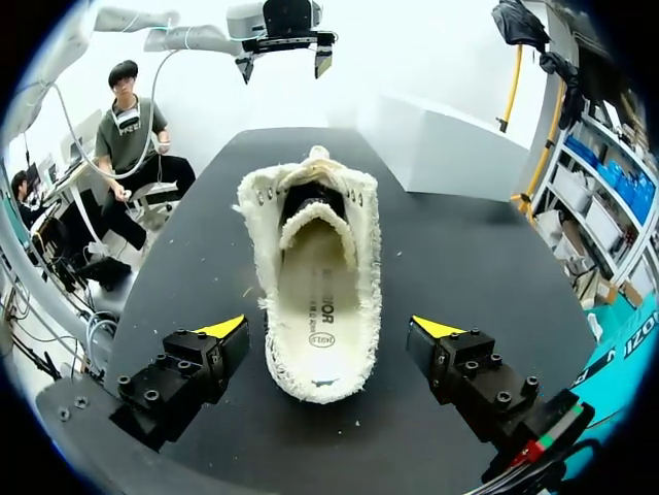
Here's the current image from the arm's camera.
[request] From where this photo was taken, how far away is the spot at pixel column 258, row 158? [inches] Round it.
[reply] 16 inches
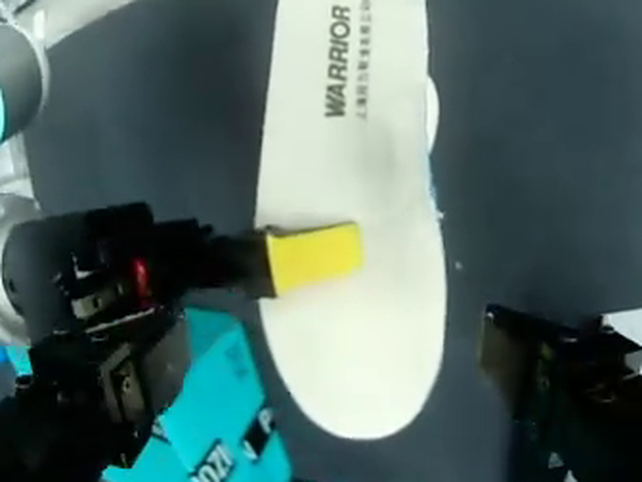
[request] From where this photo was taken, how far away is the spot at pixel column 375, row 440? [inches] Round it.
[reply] 18 inches
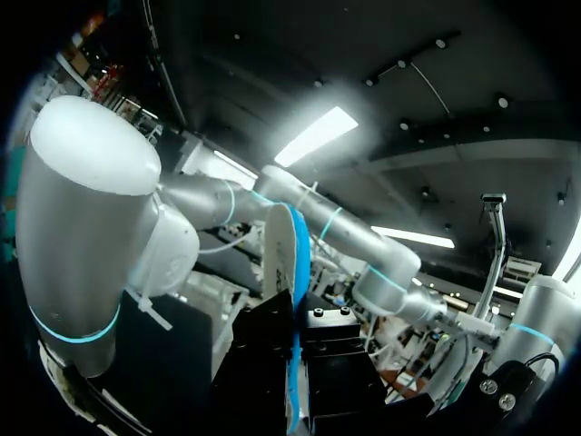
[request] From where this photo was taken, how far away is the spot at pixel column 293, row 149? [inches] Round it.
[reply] 99 inches
